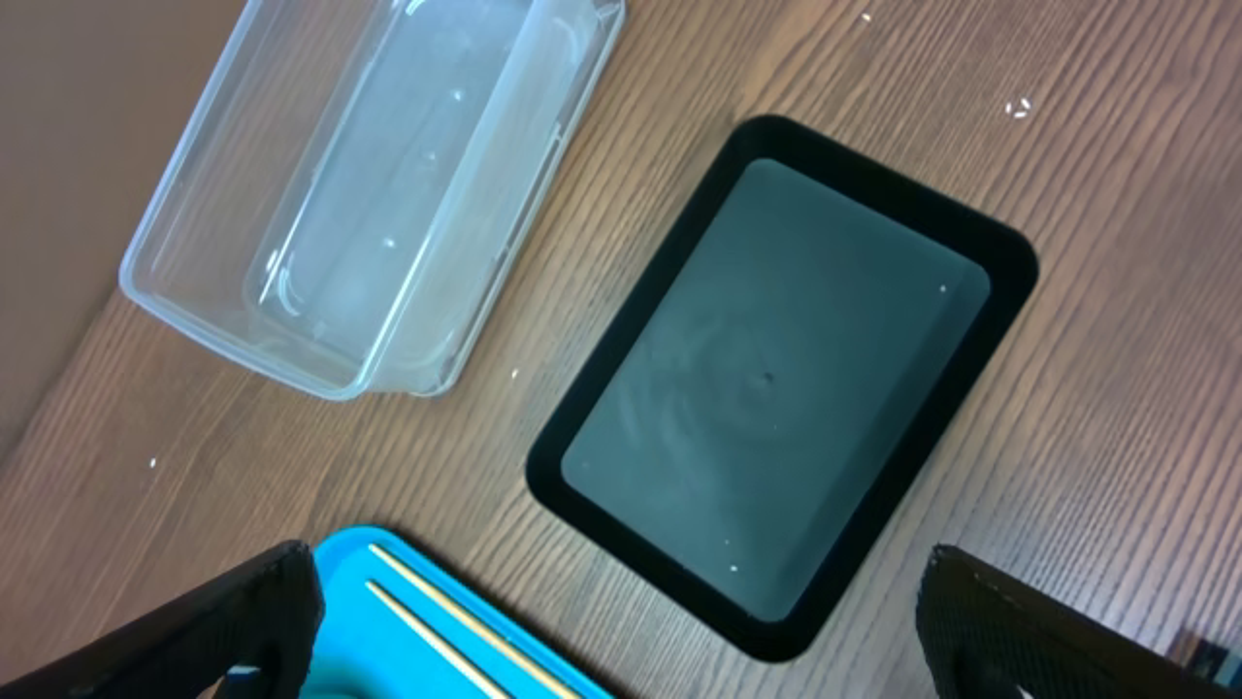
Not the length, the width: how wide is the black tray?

201 millimetres.

